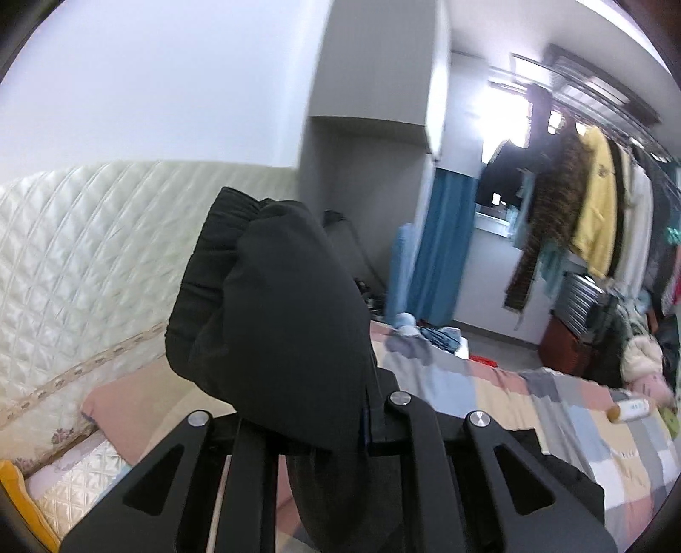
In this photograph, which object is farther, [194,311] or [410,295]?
[410,295]

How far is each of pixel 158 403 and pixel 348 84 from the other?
1.092 metres

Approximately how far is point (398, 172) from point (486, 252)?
1.163 meters

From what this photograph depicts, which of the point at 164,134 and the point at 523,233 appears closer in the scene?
the point at 164,134

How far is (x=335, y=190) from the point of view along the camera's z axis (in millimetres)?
1270

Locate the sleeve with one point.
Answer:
(276, 323)

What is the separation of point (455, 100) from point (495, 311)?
1.730m

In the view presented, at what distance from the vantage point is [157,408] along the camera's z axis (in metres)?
0.348

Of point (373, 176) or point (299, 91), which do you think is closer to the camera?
point (299, 91)

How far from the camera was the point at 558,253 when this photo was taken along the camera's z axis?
1.201m

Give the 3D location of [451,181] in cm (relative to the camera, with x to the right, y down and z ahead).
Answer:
(83.0, -71.0, 168.0)

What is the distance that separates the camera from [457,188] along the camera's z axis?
168.6 cm

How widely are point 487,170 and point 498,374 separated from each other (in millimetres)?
1211

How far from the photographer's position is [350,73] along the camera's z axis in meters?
0.749

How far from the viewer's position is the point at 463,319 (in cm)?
205.7

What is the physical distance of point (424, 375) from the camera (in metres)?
0.681

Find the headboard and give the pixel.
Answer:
[85, 264]

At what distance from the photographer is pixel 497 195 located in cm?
136.2

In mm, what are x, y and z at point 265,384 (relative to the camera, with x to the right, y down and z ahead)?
(-21, 30, 68)
